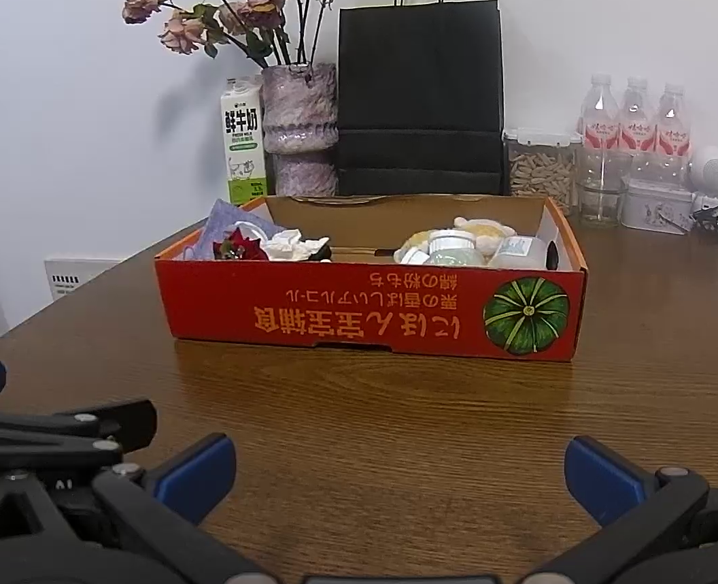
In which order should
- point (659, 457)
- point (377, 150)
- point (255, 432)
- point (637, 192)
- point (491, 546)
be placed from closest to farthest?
point (491, 546), point (659, 457), point (255, 432), point (637, 192), point (377, 150)

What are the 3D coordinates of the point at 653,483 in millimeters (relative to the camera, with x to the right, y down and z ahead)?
(59, 38, 84)

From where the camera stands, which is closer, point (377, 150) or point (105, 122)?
point (377, 150)

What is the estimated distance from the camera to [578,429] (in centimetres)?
27.5

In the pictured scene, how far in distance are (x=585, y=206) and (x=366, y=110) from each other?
0.363 metres

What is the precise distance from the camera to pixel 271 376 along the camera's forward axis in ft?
1.173

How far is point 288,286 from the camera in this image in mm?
367

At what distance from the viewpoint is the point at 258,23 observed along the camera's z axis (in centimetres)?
67.6

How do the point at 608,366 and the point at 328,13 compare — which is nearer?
the point at 608,366

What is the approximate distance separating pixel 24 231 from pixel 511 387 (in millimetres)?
1520

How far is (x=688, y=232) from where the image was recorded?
63.5 centimetres

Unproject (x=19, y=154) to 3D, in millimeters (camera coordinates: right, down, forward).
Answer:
(-1002, -410, 1201)

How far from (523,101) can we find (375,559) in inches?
30.24

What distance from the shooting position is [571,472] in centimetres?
12.4

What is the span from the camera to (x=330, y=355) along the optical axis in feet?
1.239

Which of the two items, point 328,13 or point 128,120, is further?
point 128,120

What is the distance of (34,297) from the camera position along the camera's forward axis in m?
1.398

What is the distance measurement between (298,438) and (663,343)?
29.5cm

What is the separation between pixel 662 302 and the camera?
42.7cm

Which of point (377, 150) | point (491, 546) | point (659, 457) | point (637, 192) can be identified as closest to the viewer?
point (491, 546)

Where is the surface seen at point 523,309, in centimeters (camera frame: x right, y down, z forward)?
(11.2, 1.1, 33.3)

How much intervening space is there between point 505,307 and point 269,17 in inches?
23.15

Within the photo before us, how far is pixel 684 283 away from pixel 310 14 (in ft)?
2.396
